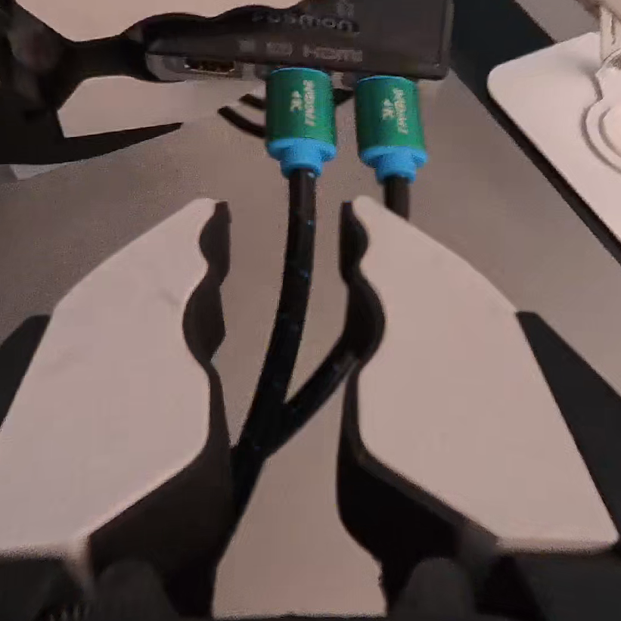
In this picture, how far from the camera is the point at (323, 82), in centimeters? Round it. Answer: 17 centimeters
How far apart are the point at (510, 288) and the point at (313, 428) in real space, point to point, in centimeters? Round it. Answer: 17 centimeters
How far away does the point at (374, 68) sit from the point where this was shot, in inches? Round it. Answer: 7 inches
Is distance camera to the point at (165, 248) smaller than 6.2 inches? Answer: Yes
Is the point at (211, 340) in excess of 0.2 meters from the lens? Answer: No
